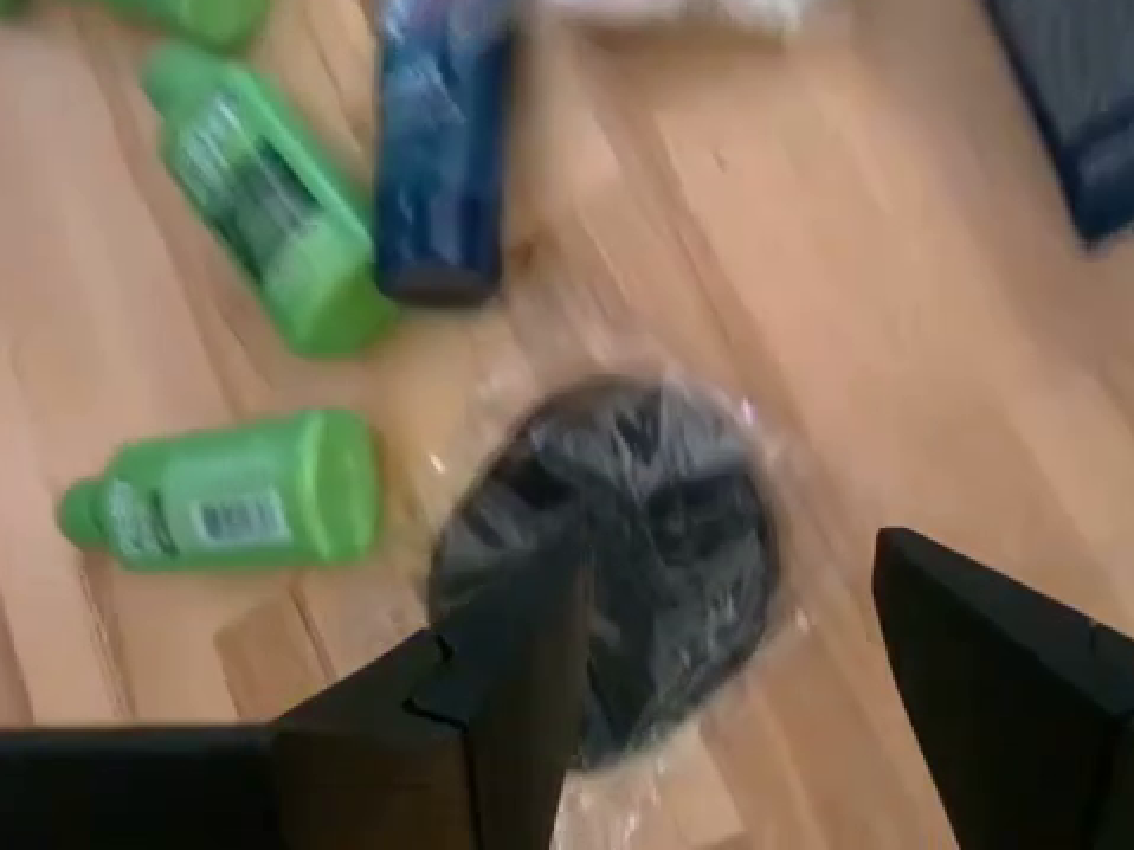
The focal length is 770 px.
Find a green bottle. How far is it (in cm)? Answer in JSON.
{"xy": [245, 496], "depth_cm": 18.5}
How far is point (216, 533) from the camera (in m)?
0.19
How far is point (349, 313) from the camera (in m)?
0.18
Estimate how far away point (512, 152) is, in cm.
18.9
